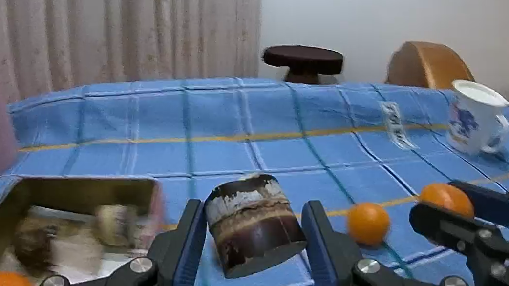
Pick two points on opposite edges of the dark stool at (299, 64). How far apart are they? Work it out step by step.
Actual size ~ 57.1 cm
Edge pixels: (263, 61), (341, 68)
Size in the image = sqrt((341 - 263)**2 + (68 - 61)**2) = 78 px
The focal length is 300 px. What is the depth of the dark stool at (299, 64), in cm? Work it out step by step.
Depth = focal length * actual size / size in the image = 300 * 57.1 / 78 = 219.6 cm
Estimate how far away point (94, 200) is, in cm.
23.5
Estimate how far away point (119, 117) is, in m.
0.39
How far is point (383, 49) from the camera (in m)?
2.35
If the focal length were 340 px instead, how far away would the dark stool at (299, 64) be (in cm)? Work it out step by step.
Depth = focal length * actual size / size in the image = 340 * 57.1 / 78 = 248.9 cm
